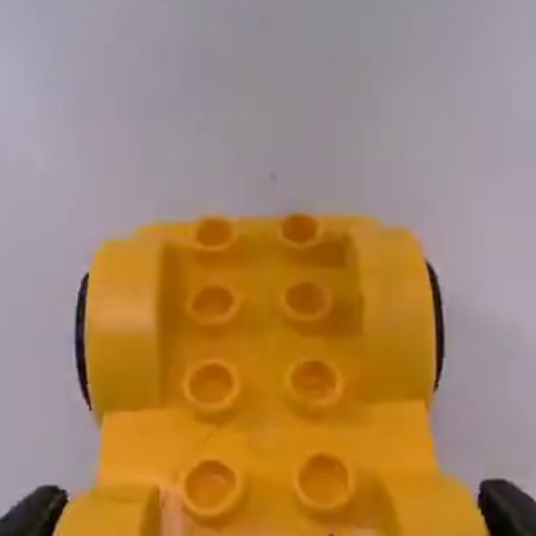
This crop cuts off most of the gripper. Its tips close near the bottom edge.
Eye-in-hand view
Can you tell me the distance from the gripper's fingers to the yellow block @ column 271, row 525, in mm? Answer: 5 mm.
